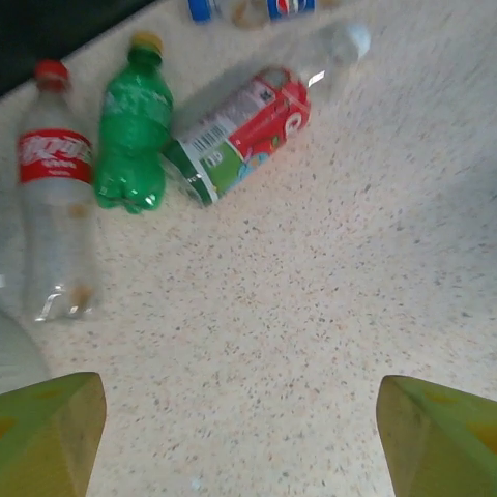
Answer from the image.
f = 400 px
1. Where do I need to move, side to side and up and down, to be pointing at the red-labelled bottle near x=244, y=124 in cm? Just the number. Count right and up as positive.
[0.2, 1.7]
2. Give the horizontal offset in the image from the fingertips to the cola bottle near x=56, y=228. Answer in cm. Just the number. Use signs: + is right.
-15.8
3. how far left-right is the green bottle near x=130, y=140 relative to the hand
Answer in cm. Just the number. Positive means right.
-9.0
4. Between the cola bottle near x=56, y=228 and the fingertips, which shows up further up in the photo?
the cola bottle near x=56, y=228
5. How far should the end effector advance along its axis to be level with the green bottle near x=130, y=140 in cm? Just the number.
26.2
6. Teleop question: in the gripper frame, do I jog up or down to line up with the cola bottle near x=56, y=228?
down
